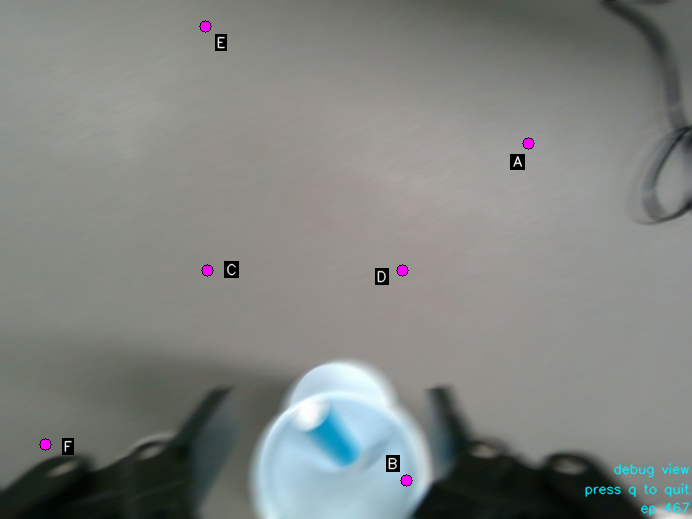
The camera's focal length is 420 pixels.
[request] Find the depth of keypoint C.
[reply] around 12 inches
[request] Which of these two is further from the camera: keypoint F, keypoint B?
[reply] keypoint F
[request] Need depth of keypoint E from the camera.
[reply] around 12 inches
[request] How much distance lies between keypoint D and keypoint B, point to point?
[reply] around 6 inches
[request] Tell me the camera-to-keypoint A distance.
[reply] around 13 inches
